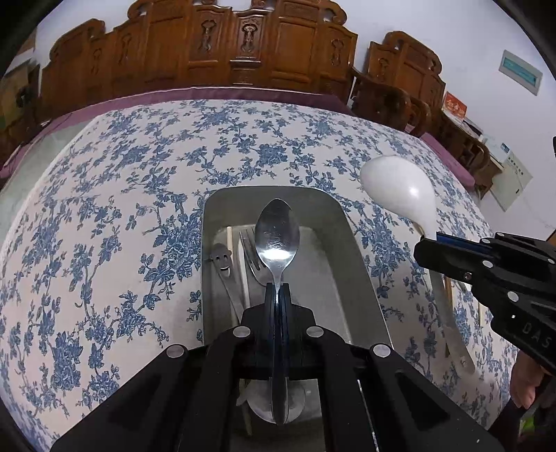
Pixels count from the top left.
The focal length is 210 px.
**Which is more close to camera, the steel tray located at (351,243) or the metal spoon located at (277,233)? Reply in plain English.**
Of the steel tray located at (351,243) and the metal spoon located at (277,233), the shallower in depth is the metal spoon.

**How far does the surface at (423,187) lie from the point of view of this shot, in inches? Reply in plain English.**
The depth of the surface at (423,187) is 4.5 in.

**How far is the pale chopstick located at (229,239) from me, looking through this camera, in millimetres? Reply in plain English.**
From the lens, the pale chopstick located at (229,239) is about 207 mm away.

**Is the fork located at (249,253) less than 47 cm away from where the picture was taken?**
yes

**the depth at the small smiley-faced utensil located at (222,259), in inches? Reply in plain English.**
The camera sees the small smiley-faced utensil located at (222,259) at a depth of 7.6 in.

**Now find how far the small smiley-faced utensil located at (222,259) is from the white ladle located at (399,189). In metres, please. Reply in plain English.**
distance from the white ladle located at (399,189) to the small smiley-faced utensil located at (222,259) is roughly 0.157 m

